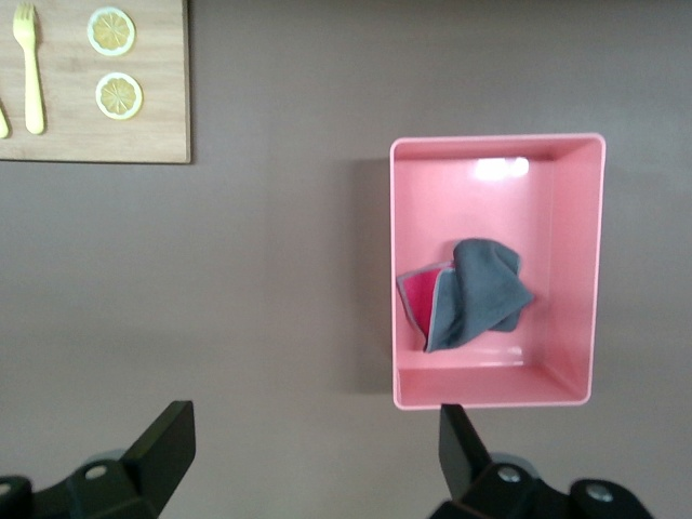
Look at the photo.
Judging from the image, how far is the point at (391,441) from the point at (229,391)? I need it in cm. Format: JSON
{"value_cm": 25.2}

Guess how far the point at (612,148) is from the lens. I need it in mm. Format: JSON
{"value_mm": 565}

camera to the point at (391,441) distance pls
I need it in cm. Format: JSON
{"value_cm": 62.4}

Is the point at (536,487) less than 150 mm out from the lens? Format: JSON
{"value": true}

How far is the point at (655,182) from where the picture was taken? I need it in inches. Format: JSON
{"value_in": 22.5}

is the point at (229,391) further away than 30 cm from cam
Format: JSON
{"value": true}

